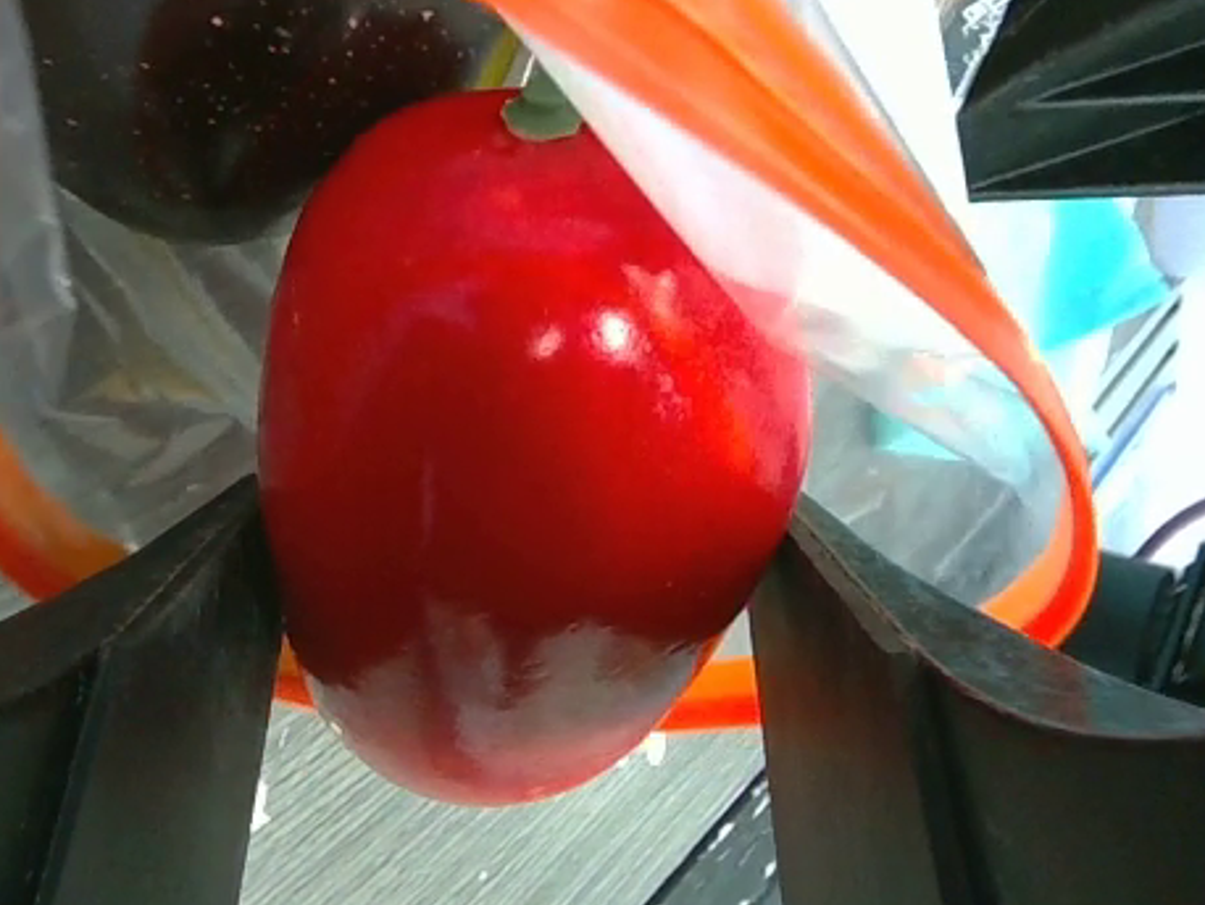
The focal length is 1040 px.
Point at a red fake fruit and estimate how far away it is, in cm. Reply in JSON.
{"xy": [532, 435], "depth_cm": 9.8}
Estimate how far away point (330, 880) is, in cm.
20.0
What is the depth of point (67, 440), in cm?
14.8
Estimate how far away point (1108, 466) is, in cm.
58.2
